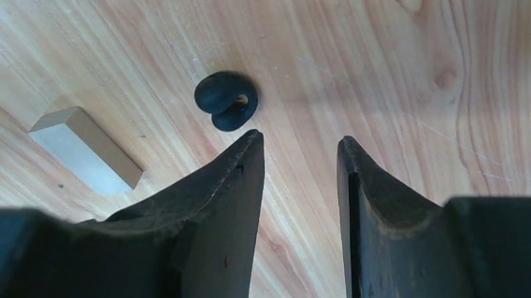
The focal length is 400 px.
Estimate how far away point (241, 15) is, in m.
0.14
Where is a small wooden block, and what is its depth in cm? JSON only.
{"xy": [66, 132], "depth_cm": 17.8}
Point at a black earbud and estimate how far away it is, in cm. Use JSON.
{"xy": [226, 94], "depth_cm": 15.6}
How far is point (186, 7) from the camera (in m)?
0.14
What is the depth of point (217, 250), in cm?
8.3
